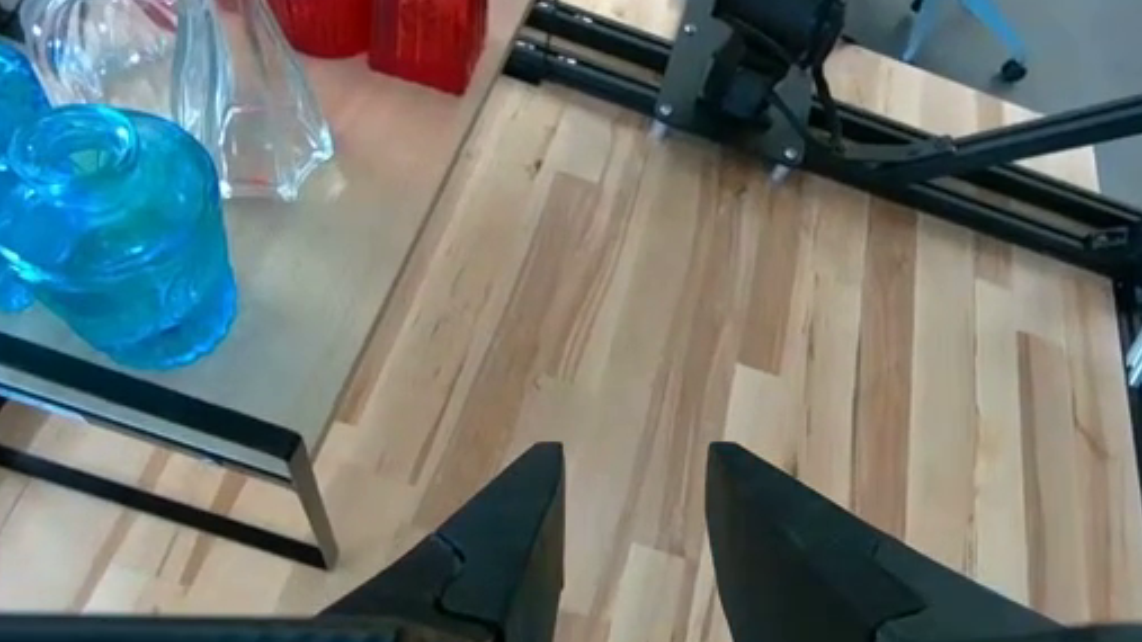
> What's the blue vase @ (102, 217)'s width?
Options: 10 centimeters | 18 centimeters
10 centimeters
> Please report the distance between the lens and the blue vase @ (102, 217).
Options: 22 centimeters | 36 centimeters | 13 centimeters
22 centimeters
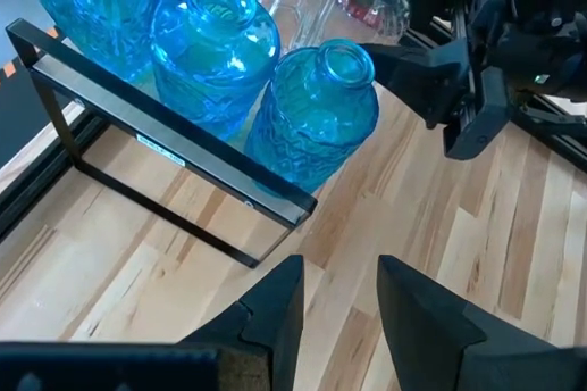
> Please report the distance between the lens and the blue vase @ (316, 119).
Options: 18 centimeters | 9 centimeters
18 centimeters
